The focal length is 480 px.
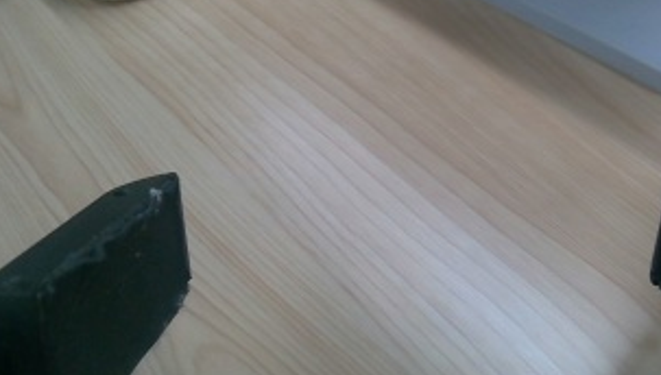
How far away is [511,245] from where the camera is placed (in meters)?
0.202

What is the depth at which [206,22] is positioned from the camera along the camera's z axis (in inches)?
11.18

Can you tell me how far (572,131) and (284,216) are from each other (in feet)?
0.479

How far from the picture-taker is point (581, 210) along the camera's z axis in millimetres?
205

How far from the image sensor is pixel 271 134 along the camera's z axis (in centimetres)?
24.3

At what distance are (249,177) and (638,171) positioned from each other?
184 millimetres

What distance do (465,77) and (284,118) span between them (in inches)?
3.87

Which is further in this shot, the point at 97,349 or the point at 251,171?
the point at 251,171

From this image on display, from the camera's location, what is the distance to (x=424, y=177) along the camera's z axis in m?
0.222

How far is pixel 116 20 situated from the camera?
11.58 inches

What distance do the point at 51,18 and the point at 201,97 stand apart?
0.404 feet

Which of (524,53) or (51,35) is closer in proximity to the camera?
(524,53)

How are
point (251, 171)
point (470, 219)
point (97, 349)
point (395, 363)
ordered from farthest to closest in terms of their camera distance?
point (251, 171)
point (470, 219)
point (395, 363)
point (97, 349)

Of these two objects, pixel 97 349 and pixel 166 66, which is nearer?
pixel 97 349

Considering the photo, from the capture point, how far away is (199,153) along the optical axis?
24.3 centimetres

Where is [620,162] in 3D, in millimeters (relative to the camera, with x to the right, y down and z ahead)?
(138, -12, 213)

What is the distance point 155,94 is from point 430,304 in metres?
0.180

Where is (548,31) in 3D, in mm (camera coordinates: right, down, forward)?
(123, -88, 251)

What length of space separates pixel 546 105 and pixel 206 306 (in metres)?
0.188

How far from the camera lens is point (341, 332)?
196 millimetres

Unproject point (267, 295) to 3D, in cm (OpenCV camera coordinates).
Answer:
(-2.6, 4.5, 20.6)

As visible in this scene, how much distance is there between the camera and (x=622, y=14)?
243 mm

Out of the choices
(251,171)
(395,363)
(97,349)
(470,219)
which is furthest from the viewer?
(251,171)
